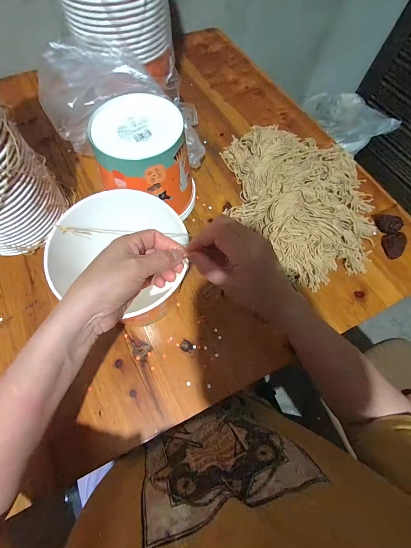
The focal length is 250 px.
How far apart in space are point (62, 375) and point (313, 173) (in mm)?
475

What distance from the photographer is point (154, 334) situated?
37.7 centimetres

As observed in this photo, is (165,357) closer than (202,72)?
Yes

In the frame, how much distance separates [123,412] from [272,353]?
0.22 m

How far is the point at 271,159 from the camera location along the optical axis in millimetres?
455

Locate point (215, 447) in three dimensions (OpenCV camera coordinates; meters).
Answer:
(0.009, 0.200, 0.290)

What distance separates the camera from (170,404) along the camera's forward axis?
1.130 feet

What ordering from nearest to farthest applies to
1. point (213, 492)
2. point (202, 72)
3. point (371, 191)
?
1. point (213, 492)
2. point (371, 191)
3. point (202, 72)

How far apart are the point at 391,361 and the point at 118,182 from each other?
756mm

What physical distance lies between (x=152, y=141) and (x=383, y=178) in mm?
1477

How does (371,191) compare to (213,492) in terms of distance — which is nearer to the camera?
(213,492)

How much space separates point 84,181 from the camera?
47.5 centimetres

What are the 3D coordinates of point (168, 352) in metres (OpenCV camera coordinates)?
(-0.058, 0.117, 0.370)

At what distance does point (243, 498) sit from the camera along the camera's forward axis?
0.21 metres

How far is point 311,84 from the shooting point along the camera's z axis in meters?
1.16

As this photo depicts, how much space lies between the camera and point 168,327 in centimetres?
38.2

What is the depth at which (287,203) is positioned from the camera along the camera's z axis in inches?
15.66

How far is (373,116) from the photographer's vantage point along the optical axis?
102.5cm

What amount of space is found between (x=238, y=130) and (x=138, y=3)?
0.27 metres

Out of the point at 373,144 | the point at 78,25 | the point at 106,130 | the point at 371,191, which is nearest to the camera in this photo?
the point at 106,130

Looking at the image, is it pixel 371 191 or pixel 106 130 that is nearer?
pixel 106 130

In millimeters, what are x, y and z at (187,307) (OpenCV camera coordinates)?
(-32, 54, 398)

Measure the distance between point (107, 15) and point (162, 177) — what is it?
0.25 meters
